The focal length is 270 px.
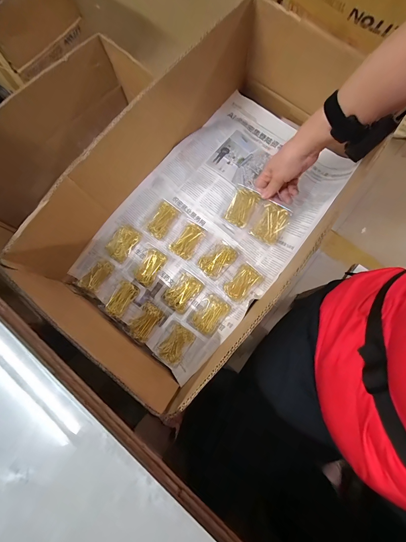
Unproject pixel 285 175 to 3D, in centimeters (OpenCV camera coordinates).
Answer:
(14.2, -16.3, 45.9)

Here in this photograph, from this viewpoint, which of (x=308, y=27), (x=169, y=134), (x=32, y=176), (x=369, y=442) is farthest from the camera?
(x=32, y=176)

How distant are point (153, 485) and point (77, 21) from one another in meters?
1.371

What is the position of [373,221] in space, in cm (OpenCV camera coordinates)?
(68.8, -19.8, 107.4)

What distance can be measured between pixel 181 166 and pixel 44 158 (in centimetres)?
60.4

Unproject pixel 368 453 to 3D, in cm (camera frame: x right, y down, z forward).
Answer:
(19.4, 21.4, 31.2)

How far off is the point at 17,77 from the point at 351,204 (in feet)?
4.238

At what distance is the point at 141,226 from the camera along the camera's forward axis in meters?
0.571

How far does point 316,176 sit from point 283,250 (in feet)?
0.600

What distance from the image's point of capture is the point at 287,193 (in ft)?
1.629

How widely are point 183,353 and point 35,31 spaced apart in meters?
1.168

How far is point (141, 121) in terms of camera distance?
17.93 inches

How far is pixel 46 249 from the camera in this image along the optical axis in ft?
1.493

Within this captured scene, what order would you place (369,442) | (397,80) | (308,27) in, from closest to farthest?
(397,80)
(369,442)
(308,27)

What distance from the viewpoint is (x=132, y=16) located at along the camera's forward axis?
156.5 cm

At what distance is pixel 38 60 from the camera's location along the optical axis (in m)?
0.922

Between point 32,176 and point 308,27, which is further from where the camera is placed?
point 32,176

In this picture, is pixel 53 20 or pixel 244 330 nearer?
pixel 244 330

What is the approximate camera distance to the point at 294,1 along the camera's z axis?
51.20 inches

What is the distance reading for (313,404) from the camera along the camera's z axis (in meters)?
0.420

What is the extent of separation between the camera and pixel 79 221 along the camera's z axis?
0.480m

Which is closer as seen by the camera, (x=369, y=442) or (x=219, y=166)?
(x=369, y=442)

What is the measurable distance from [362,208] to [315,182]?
0.659 m
